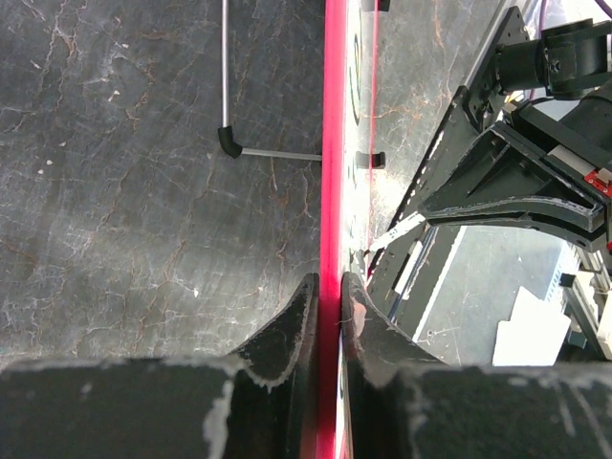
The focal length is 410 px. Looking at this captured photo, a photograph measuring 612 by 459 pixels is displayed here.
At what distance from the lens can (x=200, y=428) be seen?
0.03m

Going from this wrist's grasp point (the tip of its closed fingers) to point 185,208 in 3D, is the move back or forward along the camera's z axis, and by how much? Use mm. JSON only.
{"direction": "forward", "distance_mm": 165}

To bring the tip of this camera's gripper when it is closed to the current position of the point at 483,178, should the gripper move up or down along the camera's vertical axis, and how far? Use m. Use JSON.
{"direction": "up", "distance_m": 0.056}

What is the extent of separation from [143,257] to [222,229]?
62 millimetres

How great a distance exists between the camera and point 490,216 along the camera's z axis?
0.29 metres

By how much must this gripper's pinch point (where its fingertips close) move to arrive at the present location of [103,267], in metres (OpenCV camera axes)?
(-0.143, 0.006, 0.135)

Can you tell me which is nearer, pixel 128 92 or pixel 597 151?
pixel 597 151

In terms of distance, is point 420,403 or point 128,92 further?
point 128,92

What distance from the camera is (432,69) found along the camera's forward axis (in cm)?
48.1

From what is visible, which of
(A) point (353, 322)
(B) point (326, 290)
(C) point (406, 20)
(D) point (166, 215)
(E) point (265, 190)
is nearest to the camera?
(A) point (353, 322)

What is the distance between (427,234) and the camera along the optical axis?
50.5cm

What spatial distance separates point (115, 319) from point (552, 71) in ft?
1.75

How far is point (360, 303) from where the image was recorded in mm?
111

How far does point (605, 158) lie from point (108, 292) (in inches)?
12.77

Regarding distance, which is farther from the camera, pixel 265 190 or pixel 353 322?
pixel 265 190

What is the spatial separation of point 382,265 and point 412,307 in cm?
8.2

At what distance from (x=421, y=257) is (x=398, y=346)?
17.15 inches

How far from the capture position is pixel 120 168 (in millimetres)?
283

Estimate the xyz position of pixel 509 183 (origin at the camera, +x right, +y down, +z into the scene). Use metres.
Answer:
(0.141, -0.032, 0.278)

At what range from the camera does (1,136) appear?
0.24 m

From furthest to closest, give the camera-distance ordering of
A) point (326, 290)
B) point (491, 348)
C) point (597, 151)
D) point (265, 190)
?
point (491, 348) > point (265, 190) > point (597, 151) > point (326, 290)

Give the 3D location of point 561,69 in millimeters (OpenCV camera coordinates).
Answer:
(303, -190, 467)

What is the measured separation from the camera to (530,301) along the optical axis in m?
0.71

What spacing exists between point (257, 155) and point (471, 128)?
1.109 feet

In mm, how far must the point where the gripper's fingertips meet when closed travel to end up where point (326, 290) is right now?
31

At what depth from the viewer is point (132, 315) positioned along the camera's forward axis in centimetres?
29.8

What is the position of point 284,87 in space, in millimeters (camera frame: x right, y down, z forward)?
(-18, -121, 356)
